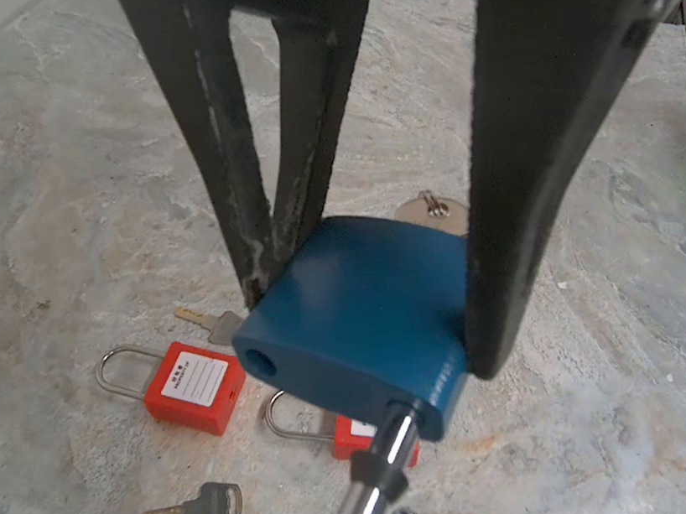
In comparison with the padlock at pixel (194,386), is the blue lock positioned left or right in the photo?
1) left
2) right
2
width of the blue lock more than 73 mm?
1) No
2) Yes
1
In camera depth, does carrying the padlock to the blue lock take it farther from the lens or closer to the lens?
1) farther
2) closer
2
